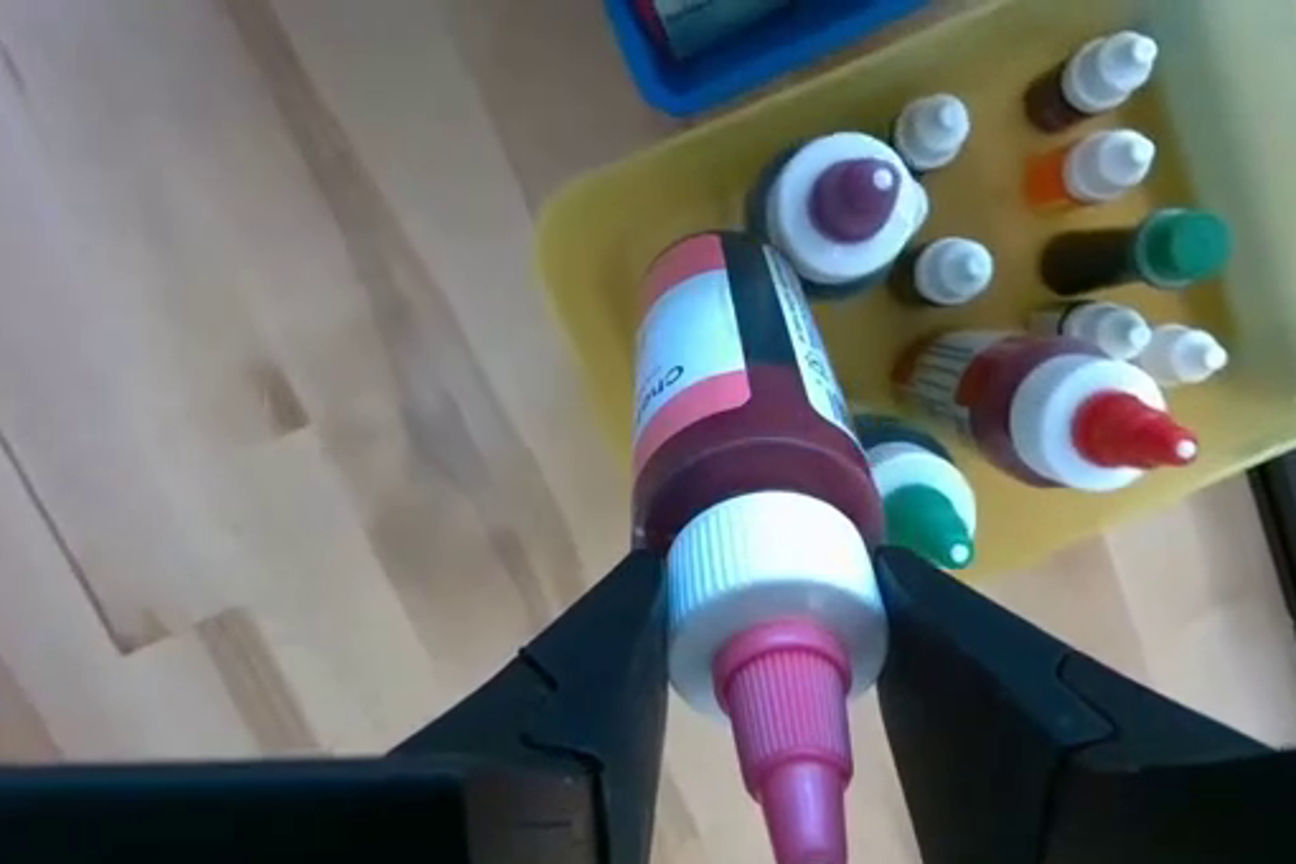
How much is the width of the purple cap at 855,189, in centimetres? 1.6 cm
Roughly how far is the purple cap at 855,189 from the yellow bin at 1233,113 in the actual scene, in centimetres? 13.6 cm
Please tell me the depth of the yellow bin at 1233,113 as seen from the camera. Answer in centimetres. 21.2 cm
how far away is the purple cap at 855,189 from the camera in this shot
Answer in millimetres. 145 mm
